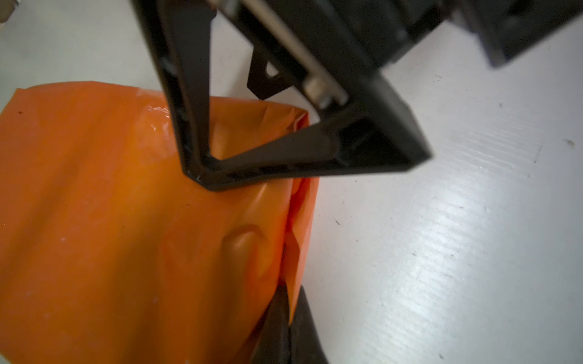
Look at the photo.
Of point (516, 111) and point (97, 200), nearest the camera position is point (97, 200).
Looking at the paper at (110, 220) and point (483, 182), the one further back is point (483, 182).
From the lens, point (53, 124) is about 10.7 centimetres away.
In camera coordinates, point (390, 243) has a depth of 14.4 centimetres.
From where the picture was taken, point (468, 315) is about 12.7 centimetres away.
